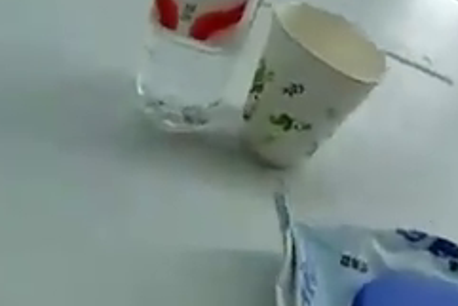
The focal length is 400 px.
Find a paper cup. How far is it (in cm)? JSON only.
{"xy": [318, 69], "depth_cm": 18.5}
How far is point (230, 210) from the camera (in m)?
0.211
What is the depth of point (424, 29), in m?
0.588
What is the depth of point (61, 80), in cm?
21.9
